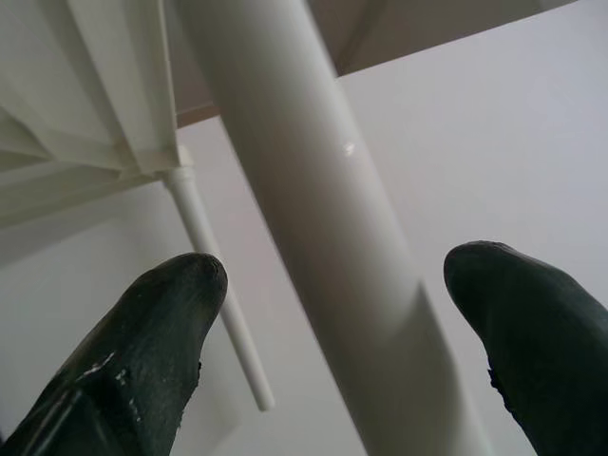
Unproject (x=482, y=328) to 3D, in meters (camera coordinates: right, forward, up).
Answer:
(0.039, 0.083, -0.024)

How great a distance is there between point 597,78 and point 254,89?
102.7 cm

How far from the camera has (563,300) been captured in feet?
0.215

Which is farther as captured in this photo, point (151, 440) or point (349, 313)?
point (349, 313)

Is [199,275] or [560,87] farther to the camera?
[560,87]

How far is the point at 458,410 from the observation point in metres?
0.090

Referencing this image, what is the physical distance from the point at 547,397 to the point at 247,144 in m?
0.074

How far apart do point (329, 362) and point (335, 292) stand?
0.71 inches

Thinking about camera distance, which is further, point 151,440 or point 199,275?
point 199,275

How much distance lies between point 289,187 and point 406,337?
41 millimetres

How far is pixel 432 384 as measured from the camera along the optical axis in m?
0.088

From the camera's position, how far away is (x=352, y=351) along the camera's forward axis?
8.3cm

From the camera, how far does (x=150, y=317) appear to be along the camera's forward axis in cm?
6.7

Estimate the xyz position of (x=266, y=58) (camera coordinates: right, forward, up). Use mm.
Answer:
(-8, 82, 34)

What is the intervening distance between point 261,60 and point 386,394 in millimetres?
77

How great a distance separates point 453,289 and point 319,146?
43 mm

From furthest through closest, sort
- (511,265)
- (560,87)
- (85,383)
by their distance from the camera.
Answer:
(560,87)
(511,265)
(85,383)

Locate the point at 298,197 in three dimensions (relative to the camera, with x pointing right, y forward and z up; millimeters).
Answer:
(-1, 83, 5)

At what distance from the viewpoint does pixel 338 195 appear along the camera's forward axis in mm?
84

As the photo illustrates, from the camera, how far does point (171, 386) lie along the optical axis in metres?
0.068

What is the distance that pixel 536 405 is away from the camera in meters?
0.066

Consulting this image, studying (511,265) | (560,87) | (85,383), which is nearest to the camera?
(85,383)

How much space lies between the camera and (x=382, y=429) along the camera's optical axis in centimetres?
8.3
